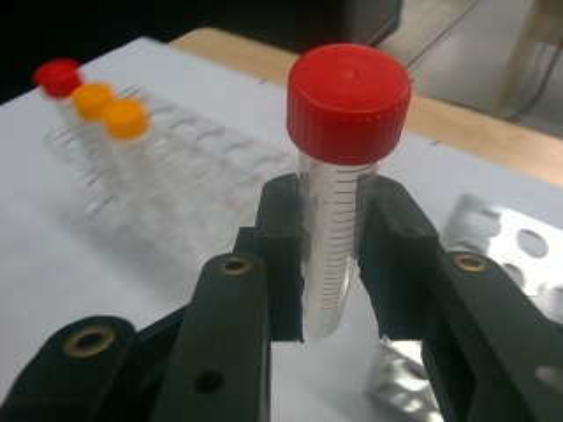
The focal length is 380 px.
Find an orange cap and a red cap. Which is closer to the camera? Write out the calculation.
Orange cap: at (94, 95), depth ~ 19.1 cm
Red cap: at (347, 83), depth ~ 5.6 cm
Comparison: 5.6 < 19.1
Closer to the camera: red cap
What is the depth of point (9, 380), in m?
0.217
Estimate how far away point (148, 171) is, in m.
0.207
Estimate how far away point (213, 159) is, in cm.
23.7
